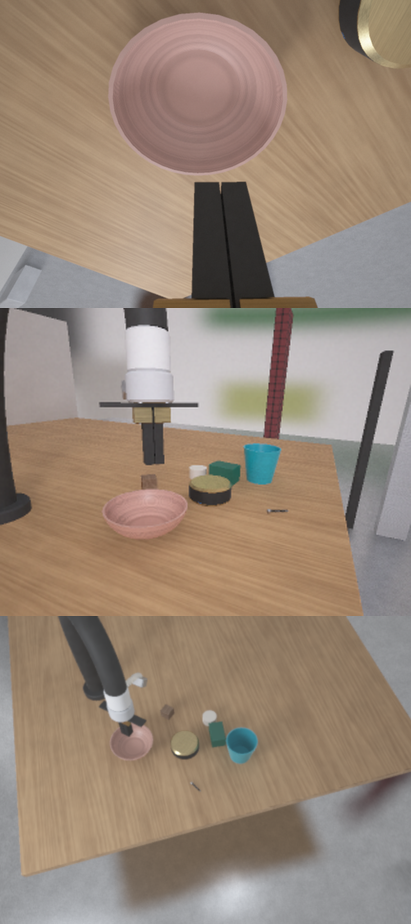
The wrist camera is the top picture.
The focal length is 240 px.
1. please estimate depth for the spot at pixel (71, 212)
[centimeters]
30.5 cm
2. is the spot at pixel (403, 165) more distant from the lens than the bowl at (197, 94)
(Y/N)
Y
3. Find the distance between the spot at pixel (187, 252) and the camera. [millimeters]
371 mm
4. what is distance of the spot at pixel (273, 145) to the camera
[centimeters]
24.5 cm
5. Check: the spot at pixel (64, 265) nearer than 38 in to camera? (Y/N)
N
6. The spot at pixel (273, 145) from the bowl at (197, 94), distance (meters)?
0.096 m
